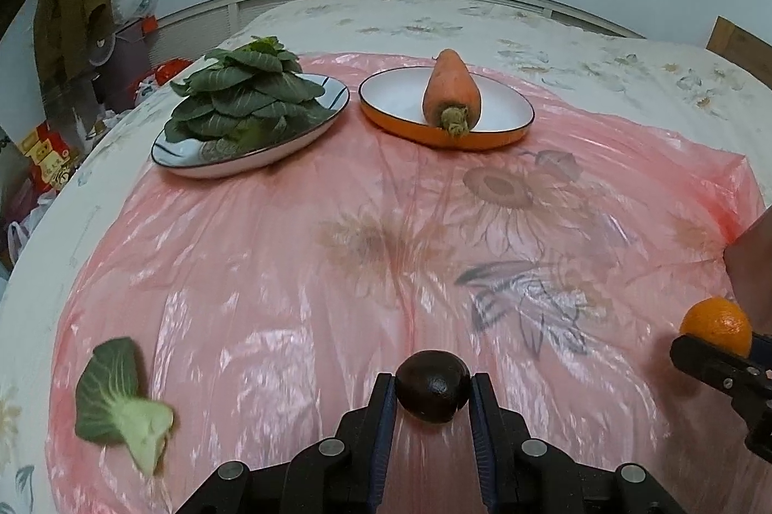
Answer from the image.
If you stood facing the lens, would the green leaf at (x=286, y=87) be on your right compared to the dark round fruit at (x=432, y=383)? yes
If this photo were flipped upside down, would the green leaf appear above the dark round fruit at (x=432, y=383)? no
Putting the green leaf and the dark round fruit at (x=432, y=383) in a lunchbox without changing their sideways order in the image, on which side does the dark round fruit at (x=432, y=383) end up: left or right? right
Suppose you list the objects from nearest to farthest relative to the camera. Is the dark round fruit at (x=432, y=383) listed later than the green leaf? no
